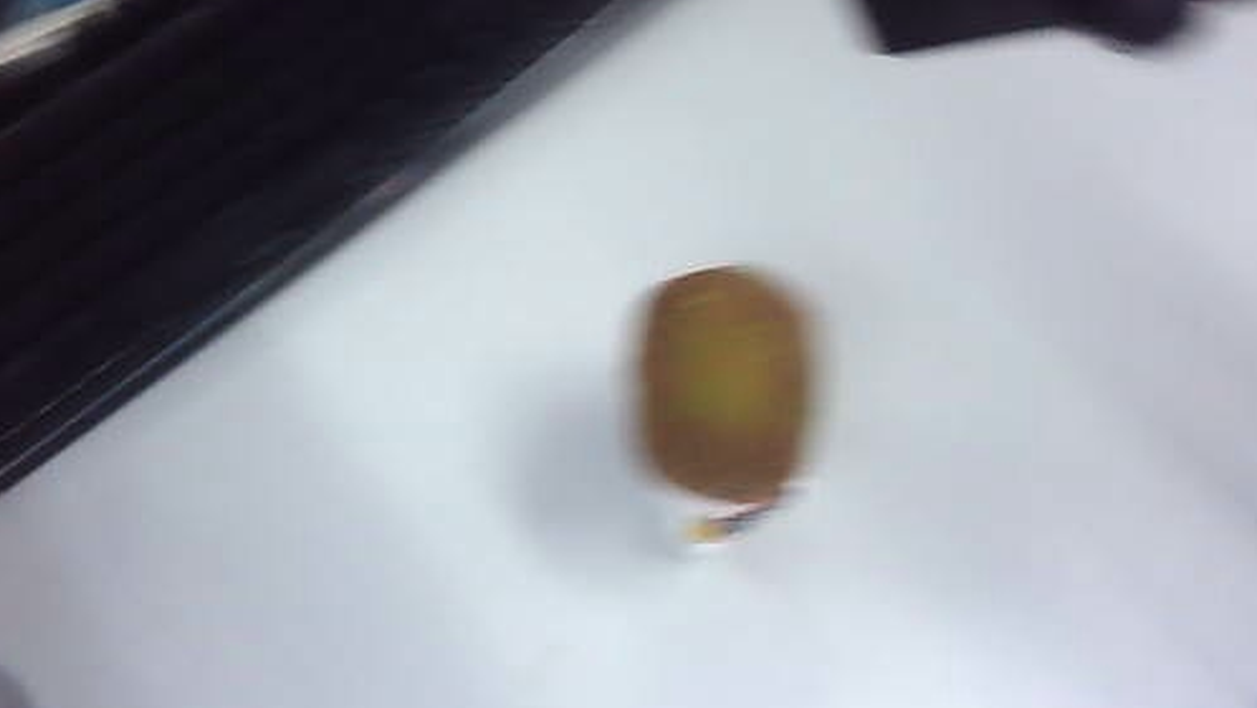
Estimate how far from the lens the kiwi is.
[a] 31.8 cm
[b] 84.9 cm
[c] 52.0 cm
Answer:
a
How much jaw opening does the kiwi require?
[a] 7.9 cm
[b] 4.7 cm
Answer:
b
